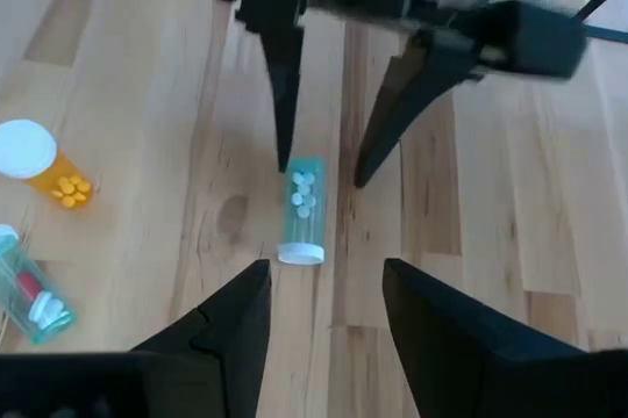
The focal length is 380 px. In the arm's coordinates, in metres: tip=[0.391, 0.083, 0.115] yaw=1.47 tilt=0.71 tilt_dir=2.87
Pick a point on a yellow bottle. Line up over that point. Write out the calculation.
Yellow bottle: pixel (26, 157)
Where the gripper would land: (287, 308)
Gap right in the image ≈ -0.123 m
Gap up in the image ≈ 0.058 m
Image right, in the arm's axes = (cos(yaw), sin(yaw)) = (cos(1.47), sin(1.47)) = (0.101, 0.995)
Image up, in the arm's axes = (-sin(yaw), cos(yaw)) = (-0.995, 0.101)
Move = gap right * image right + gap up * image up = -0.123 * (0.101, 0.995) + 0.058 * (-0.995, 0.101) = (-0.070, -0.117) m
New position = tip + move = (0.391, 0.083) + (-0.070, -0.117) = (0.321, -0.034) m
Distance to move = sqrt((-0.070)^2 + (-0.117)^2) = 0.136 m
Lined up before the move (within 0.02 m)? 0.136 >= 0.02, so no
